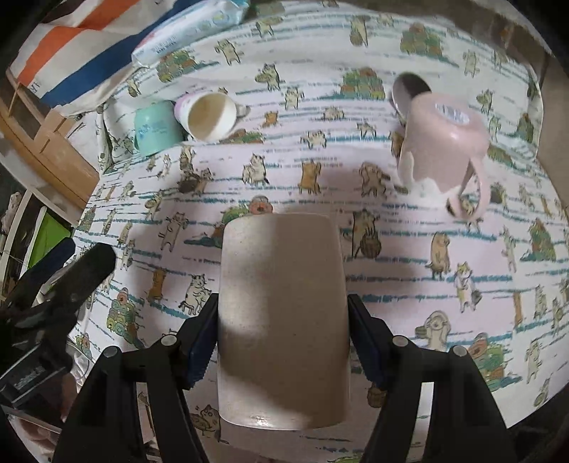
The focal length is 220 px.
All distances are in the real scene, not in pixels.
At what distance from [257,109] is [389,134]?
21.3cm

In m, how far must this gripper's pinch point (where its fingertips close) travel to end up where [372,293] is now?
0.08

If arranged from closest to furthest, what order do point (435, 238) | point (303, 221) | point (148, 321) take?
point (303, 221)
point (435, 238)
point (148, 321)

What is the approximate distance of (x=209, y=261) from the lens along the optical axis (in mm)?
210

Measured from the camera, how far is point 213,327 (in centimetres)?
9.2

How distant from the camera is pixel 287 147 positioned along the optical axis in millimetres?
249

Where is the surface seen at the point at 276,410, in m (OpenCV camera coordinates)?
(-0.003, 0.071, 0.071)

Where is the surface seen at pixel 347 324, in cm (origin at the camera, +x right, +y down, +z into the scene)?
(2.9, 3.9, 9.4)

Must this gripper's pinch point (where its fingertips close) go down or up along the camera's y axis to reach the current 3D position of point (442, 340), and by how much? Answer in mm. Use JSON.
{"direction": "down", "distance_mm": 47}

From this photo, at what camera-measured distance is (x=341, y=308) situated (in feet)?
0.31

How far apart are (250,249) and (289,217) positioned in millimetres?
24

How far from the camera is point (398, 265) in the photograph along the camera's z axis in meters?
0.17

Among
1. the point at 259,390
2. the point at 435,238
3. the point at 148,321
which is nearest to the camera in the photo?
the point at 259,390

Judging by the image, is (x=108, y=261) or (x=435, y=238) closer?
(x=108, y=261)

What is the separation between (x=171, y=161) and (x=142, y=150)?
0.282ft

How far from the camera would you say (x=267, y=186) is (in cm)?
23.6

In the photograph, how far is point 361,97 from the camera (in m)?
0.28

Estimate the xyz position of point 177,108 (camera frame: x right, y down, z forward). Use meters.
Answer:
(-0.181, -0.223, 0.287)

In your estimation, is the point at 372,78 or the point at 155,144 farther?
the point at 155,144

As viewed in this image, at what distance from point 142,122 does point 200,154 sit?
15.3 centimetres

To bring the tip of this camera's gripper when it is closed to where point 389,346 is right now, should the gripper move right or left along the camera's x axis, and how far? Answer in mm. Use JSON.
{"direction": "right", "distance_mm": 40}

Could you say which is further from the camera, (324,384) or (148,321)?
(148,321)

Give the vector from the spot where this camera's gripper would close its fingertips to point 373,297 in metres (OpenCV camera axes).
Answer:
(0.071, 0.010, 0.035)

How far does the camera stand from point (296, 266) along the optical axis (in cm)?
9.7

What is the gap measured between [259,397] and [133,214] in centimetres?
31.8

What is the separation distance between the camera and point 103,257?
0.294 ft

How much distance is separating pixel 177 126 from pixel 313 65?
0.829 ft
